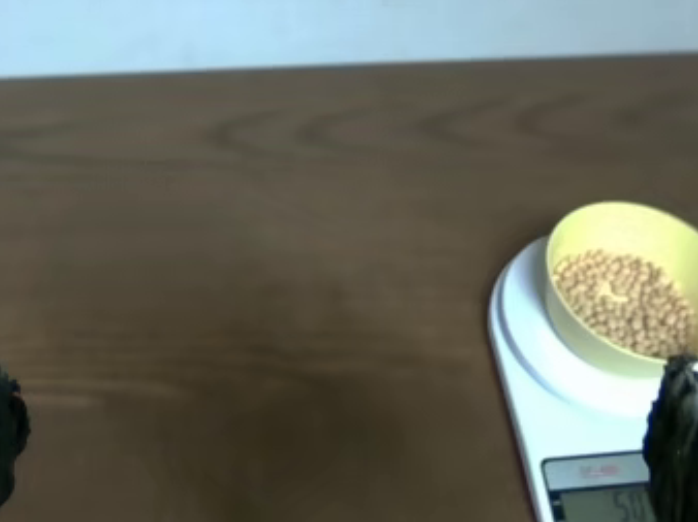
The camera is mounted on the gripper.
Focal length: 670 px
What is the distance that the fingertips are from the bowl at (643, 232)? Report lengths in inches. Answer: 16.1 inches
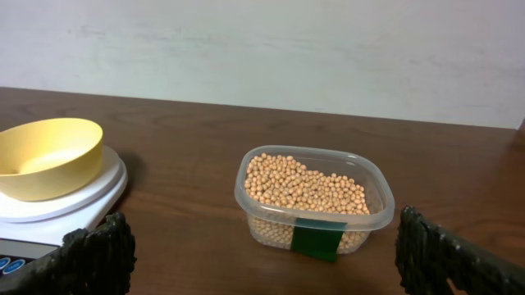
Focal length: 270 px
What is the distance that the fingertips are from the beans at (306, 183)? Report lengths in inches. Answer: 8.3 inches
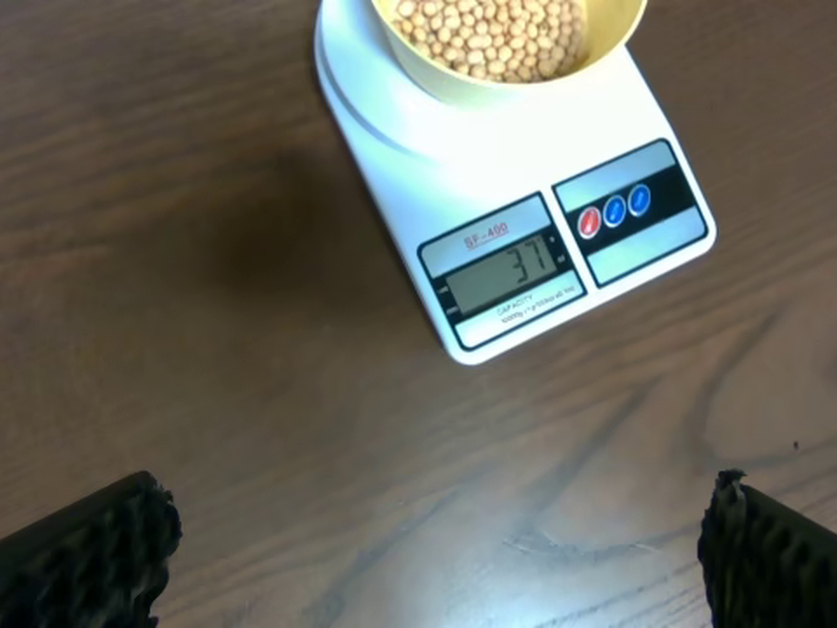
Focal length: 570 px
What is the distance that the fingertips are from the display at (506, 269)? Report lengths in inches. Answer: 7.3 inches
